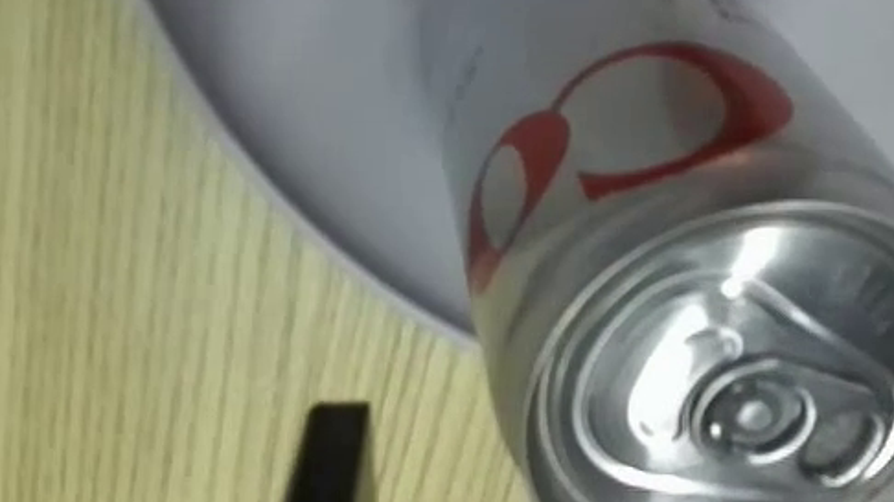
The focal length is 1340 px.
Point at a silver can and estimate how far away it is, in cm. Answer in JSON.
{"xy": [729, 319], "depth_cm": 14.4}
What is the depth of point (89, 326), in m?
0.26
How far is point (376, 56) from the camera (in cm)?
23.1
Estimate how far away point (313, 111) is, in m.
0.23
